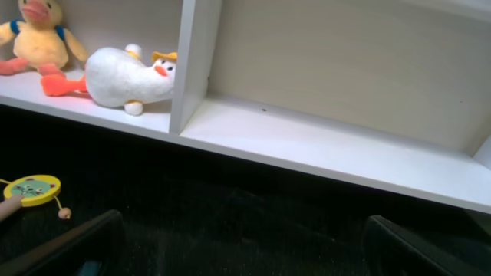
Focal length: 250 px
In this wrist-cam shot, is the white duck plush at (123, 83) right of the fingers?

No

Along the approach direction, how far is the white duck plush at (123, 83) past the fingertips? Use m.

0.231 metres

